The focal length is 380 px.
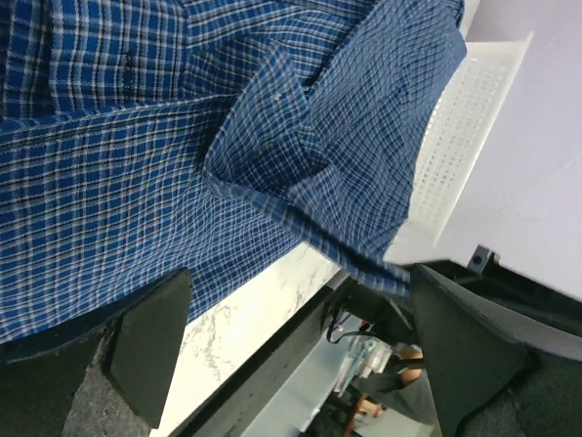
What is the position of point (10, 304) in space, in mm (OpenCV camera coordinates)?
(-103, 31, 141)

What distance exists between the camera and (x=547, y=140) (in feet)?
2.362

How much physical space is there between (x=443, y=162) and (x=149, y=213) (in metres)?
0.505

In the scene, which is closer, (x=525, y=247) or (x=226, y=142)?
(x=226, y=142)

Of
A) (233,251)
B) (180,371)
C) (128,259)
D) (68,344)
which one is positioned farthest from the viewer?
(180,371)

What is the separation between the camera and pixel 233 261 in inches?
9.95

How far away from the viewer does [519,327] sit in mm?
82

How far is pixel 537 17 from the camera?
26.40 inches

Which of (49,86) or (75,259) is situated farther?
(75,259)

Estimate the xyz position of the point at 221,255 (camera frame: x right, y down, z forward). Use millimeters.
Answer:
(-44, 24, 245)

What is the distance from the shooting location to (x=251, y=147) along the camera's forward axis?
187 millimetres

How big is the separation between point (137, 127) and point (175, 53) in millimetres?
33

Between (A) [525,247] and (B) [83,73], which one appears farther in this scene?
(A) [525,247]

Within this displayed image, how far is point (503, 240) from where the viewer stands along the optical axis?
813 mm

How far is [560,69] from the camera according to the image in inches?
26.66

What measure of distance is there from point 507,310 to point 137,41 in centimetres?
14.0

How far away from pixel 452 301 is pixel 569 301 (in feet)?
0.475

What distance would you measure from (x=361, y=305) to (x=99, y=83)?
60.4cm

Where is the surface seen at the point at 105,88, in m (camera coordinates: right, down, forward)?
(-0.061, -0.043, 0.129)

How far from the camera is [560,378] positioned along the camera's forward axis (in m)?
0.060

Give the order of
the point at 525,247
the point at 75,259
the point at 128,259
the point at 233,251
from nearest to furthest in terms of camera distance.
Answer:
the point at 75,259, the point at 128,259, the point at 233,251, the point at 525,247

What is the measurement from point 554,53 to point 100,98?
2.651 ft

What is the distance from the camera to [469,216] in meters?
0.838
